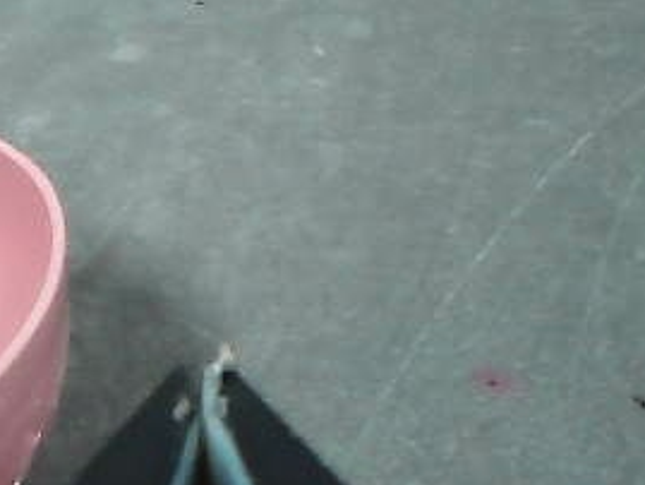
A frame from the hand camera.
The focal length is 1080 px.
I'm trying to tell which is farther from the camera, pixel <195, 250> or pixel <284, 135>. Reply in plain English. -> Probably pixel <284, 135>.
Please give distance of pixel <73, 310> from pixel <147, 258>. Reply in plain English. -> Around 0.032 m.
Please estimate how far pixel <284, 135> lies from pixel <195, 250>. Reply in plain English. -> About 0.075 m.
